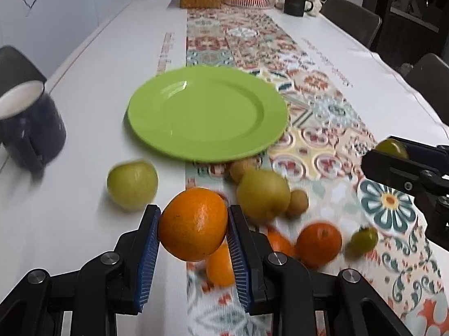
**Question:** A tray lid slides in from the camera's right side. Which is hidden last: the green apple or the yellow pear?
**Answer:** the green apple

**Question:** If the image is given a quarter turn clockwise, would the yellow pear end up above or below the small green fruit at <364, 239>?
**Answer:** above

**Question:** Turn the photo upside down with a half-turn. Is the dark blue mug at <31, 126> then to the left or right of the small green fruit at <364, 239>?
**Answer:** right

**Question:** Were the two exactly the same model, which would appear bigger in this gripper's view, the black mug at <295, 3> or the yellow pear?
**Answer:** the yellow pear

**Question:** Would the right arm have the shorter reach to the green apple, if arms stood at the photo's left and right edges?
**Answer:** no

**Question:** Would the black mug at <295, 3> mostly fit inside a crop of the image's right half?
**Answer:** yes

